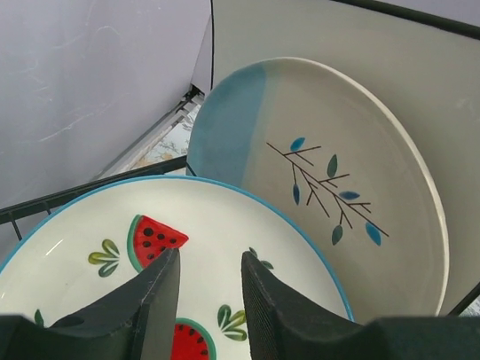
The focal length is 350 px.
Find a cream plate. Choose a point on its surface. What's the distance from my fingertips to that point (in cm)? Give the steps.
Where the fingertips would meet: at (208, 258), depth ~ 14.9 cm
Cream plate: at (290, 132), depth ~ 19.9 cm
Ahead = object depth - fingertip depth = 19.9 - 14.9 = 5.0 cm
Right of the fingertips ~ 4.7 cm
Down from the fingertips ~ -6.6 cm
Straight-line distance = sqrt(ahead**2 + right**2 + down**2) = sqrt(5.0**2 + 4.7**2 + (-6.6)**2) = 9.5 cm
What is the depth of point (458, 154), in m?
0.145
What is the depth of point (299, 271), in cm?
21.4
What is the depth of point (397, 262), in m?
0.167
